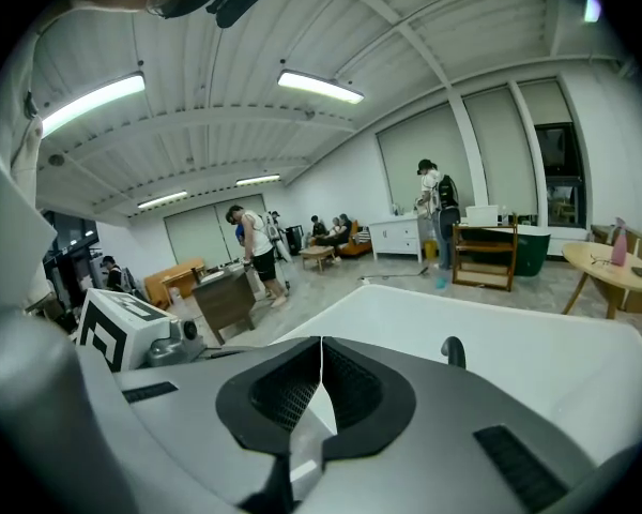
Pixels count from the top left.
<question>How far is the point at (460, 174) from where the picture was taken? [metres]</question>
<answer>1.9</answer>
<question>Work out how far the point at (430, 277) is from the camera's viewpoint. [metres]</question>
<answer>1.8</answer>
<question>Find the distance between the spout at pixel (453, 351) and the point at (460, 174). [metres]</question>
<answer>3.0</answer>
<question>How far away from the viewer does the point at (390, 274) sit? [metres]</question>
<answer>2.3</answer>
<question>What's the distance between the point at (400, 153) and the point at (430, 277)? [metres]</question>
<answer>2.3</answer>
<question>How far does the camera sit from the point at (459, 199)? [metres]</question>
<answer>2.0</answer>
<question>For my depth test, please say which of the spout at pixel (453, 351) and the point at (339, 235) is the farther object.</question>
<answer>point at (339, 235)</answer>
